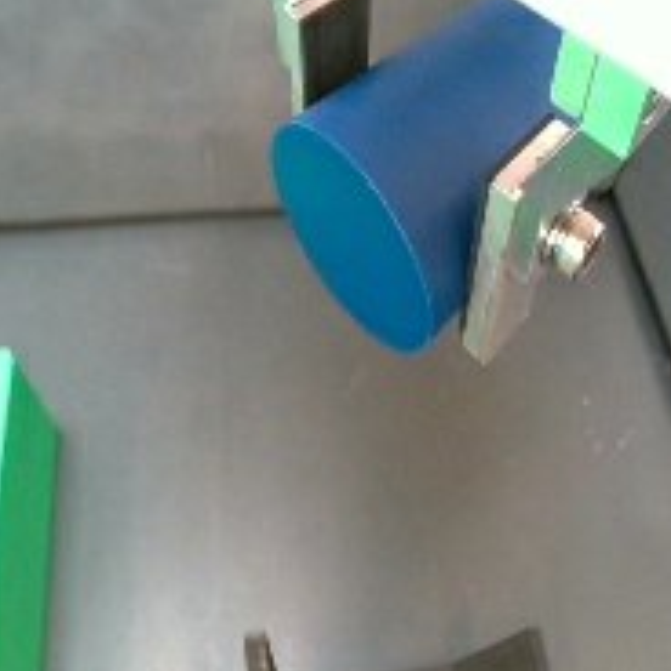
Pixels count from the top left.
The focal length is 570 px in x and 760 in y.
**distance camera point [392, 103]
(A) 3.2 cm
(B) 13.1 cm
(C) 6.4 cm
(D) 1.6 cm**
(B) 13.1 cm

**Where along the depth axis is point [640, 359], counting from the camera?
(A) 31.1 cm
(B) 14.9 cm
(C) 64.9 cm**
(A) 31.1 cm

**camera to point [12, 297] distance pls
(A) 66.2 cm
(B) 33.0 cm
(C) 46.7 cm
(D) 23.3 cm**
(B) 33.0 cm

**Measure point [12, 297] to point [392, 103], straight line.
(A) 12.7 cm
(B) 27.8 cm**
(B) 27.8 cm

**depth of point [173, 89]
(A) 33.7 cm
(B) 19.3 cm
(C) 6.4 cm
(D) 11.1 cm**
(A) 33.7 cm

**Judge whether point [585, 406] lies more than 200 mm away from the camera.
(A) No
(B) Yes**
(B) Yes

